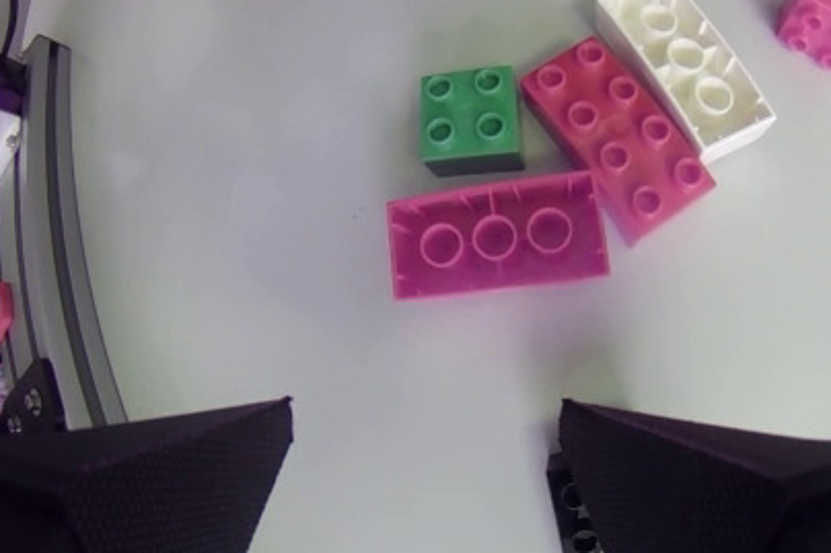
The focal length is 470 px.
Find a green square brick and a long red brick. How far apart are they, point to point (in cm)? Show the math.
Green square brick: at (472, 114), depth ≈ 14.0 cm
Long red brick: at (494, 237), depth ≈ 13.6 cm
Offset across the image ≈ 4.0 cm
Depth offset = 14.0 - 13.6 = 0.4 cm
Straight-line distance = √(offset across the image² + depth offset²) = √(4.0² + 0.4²) = 4.0 cm
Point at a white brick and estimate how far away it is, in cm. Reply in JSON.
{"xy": [685, 64], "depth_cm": 12.0}
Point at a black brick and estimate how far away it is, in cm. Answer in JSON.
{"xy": [585, 549], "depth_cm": 12.1}
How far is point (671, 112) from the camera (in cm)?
12.2
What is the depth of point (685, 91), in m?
0.120
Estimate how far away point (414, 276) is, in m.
0.141
